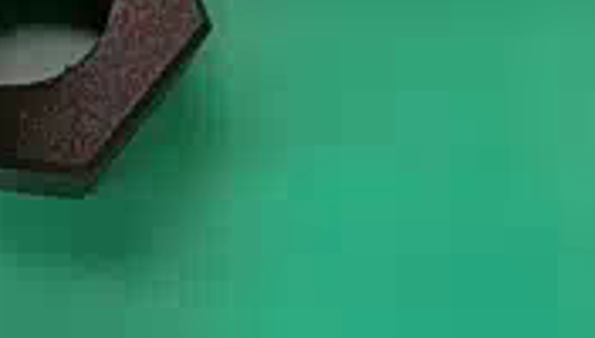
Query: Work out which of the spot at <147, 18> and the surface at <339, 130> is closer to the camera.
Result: The spot at <147, 18>, I think.
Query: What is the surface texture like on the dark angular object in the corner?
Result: speckled and grainy
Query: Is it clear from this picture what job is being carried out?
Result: No, no task is evident
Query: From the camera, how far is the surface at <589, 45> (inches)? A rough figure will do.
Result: Somewhere near 11in.
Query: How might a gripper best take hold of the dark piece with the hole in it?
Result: Grip it across two opposite flat outer sides, if both can be reached.
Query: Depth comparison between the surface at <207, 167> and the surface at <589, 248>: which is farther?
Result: Farther: the surface at <589, 248>
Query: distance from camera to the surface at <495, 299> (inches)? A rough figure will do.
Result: About 10in from the camera.
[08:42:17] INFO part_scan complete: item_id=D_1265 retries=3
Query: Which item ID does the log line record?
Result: D_1265
